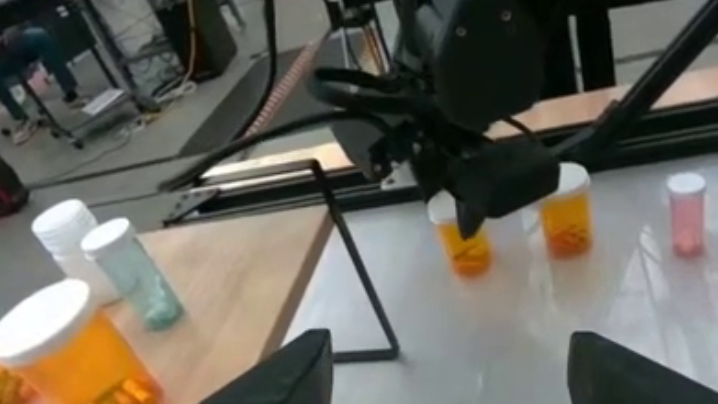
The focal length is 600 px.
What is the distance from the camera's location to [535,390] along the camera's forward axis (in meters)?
0.394

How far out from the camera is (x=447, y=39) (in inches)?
11.80

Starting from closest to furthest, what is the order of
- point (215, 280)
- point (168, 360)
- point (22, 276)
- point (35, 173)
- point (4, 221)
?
point (168, 360), point (215, 280), point (22, 276), point (4, 221), point (35, 173)

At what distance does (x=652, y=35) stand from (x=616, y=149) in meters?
2.332

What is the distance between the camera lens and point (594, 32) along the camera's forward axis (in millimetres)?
1148

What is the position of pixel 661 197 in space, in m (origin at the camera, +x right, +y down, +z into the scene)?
(0.271, -0.004, 0.515)

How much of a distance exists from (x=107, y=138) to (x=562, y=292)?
3.978 metres

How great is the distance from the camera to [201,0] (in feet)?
14.003

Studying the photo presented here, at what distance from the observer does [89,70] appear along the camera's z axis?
14.836 feet

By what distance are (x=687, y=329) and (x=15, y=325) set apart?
0.398 m

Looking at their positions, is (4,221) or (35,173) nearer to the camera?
(4,221)

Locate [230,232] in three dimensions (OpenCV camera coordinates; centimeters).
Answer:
(-8.5, 2.1, 40.3)

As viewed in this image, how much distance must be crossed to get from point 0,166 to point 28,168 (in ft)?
1.632

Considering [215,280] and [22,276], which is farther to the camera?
[22,276]

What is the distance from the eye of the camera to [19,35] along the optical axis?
3.942 m

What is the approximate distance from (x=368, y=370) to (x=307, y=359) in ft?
1.271

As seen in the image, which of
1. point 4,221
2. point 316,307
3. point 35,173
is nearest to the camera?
point 316,307

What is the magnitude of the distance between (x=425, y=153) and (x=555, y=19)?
2.112 feet

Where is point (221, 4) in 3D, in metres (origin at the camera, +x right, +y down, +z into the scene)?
(-1.031, -1.483, 4.708)

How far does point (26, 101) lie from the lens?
14.242 ft

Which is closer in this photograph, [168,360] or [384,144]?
[168,360]

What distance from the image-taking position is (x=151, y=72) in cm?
441.9

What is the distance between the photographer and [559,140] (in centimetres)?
62.2
